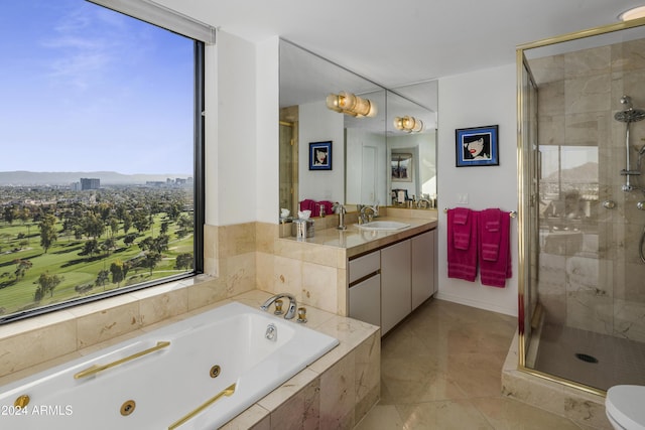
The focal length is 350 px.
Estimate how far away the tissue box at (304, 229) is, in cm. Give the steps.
Endpoints: (291, 229), (314, 229)
Physical span ≈ 17.8 cm
Span in the image = 314 - 291 = 23 px
Distance = focal length × physical span / span in the image = 350 × 17.8 / 23 = 270.9 cm
